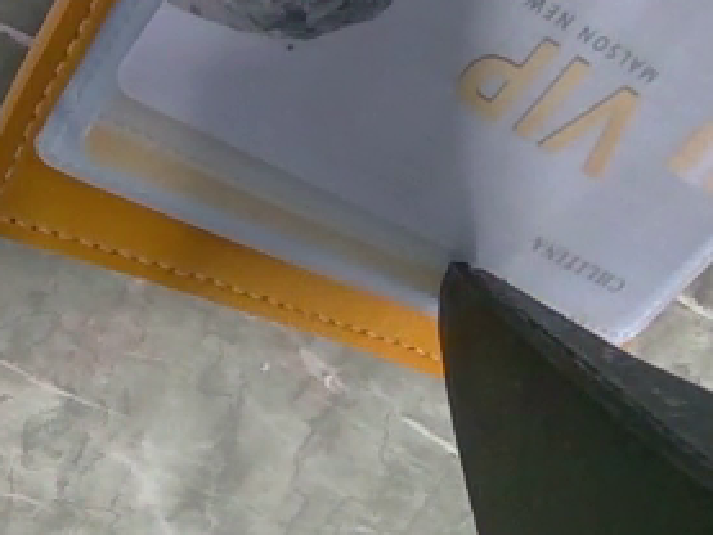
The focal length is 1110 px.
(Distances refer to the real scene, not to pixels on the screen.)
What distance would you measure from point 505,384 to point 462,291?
19 millimetres

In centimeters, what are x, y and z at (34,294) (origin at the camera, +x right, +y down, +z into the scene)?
(-4.6, 0.4, 15.4)

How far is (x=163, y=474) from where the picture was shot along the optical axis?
182 mm

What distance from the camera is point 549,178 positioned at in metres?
0.15

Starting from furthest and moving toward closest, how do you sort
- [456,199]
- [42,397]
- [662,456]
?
[42,397], [456,199], [662,456]

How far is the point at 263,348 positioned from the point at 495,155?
4.9 centimetres

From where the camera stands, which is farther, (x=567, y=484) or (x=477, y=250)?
(x=477, y=250)

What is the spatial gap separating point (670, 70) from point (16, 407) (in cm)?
10.3

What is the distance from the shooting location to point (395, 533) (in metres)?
0.20

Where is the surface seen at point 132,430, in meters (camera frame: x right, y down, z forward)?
(-0.035, 0.026, 0.174)

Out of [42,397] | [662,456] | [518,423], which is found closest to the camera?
[662,456]

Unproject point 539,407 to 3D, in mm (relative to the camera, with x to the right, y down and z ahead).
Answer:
(17, 14, 116)

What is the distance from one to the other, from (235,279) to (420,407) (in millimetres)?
49

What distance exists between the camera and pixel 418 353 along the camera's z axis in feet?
0.56

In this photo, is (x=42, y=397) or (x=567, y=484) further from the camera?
(x=42, y=397)

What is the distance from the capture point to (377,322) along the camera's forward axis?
164 millimetres

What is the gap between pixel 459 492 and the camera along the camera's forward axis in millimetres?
200

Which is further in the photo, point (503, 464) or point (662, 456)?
point (503, 464)

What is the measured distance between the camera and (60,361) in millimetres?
162

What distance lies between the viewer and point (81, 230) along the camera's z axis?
13.7 centimetres

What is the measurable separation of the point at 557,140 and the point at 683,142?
0.02 meters

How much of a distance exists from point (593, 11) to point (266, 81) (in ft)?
0.13

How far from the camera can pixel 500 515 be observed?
0.426 ft
